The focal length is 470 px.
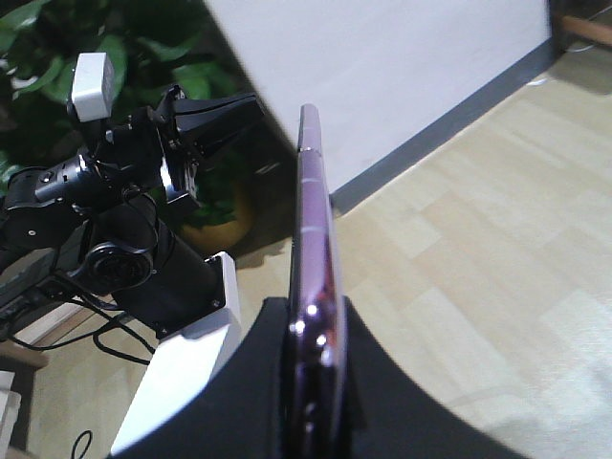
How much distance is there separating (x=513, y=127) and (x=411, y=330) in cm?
78.4

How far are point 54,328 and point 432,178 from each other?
5.279 feet

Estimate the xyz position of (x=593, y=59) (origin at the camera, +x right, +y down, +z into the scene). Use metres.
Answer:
(0.962, -0.522, 1.617)

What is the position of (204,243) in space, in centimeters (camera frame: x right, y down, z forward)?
(-39.4, 11.2, 178.5)

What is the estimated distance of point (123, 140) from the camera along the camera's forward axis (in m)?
0.39

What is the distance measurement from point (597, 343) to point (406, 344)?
42.8 centimetres

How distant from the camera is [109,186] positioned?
0.41 meters

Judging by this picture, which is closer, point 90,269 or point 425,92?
point 90,269

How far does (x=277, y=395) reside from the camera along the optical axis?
7.5 centimetres

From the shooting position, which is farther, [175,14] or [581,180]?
[581,180]

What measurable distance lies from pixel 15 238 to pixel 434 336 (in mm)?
1045

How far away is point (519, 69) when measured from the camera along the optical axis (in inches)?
63.68

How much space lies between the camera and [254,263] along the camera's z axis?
169.4cm

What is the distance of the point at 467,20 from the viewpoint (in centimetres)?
142.7

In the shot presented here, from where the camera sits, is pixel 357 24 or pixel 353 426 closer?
pixel 353 426

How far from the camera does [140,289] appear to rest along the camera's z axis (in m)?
0.46

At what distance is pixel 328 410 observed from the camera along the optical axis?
0.08 metres

